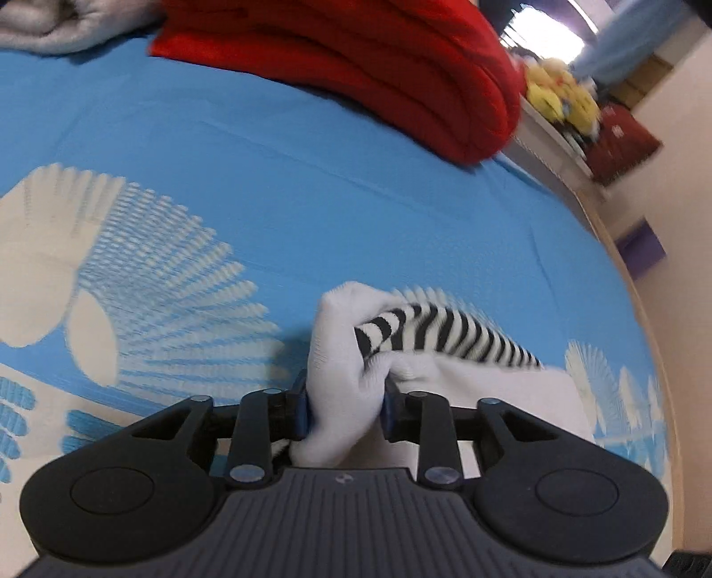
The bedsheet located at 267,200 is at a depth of 260 millimetres.
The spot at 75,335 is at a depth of 139 millimetres.
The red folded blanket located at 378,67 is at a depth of 365 millimetres.
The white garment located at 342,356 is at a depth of 131 millimetres.
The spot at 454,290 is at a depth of 323 millimetres.
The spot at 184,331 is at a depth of 177 millimetres.
